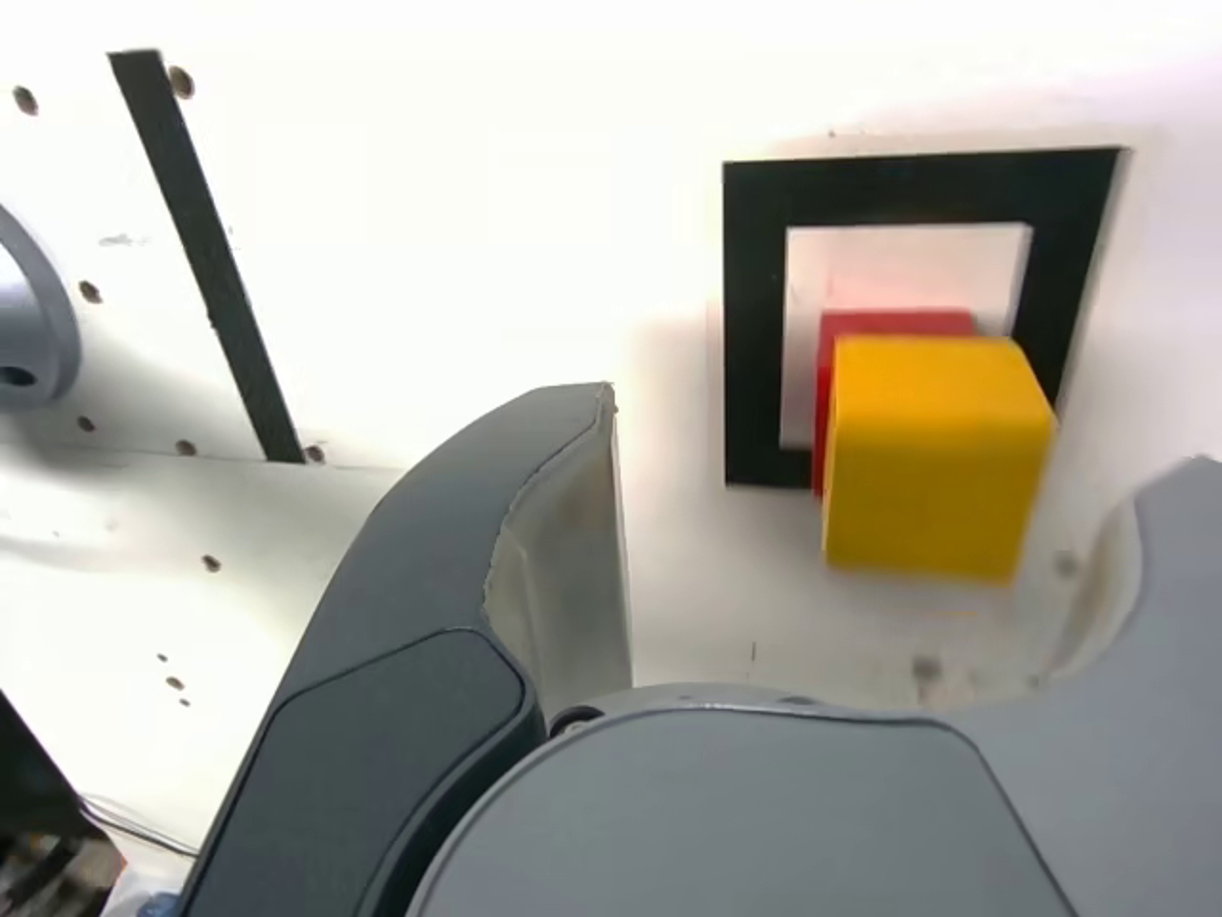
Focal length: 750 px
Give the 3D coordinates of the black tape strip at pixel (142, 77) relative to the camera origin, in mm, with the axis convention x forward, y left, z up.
[232, 146, 120]
